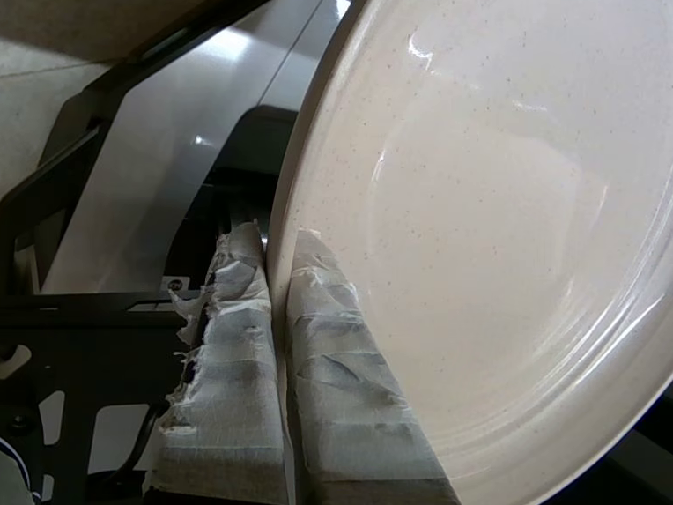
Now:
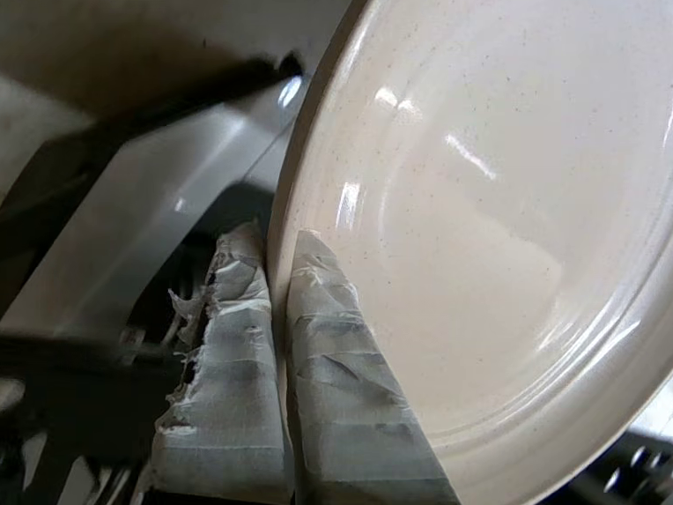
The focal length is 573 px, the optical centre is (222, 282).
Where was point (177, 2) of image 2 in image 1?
out of view
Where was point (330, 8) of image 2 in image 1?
out of view
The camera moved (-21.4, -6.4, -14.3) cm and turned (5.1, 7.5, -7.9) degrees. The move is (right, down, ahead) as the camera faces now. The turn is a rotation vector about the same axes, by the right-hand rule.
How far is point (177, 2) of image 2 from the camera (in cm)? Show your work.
In image 1: out of view, so can't triangulate
Estimated depth ≈ 62.5 cm
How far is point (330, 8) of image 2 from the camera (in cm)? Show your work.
In image 1: out of view, so can't triangulate
Estimated depth ≈ 69.9 cm
